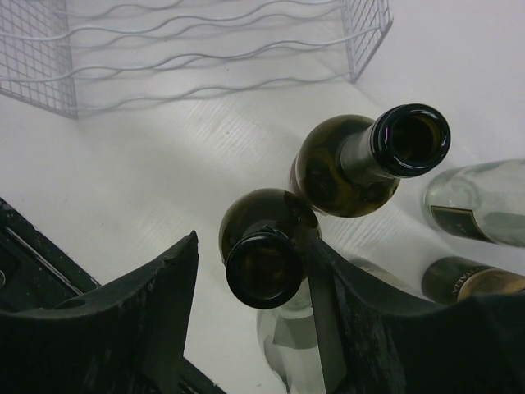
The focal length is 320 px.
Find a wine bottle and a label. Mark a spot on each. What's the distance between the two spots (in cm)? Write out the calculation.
Wine bottle: pixel (349, 167), depth ≈ 18.1 cm
Label: pixel (458, 222), depth ≈ 32.6 cm
Difference across the image ≈ 15.5 cm
Depth difference = 32.6 − 18.1 = 14.5 cm
Total distance = √(difference across the image² + depth difference²) = √(15.5² + 14.5²) = 21.2 cm
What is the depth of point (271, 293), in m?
0.124
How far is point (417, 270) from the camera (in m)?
0.408
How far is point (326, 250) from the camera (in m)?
0.118
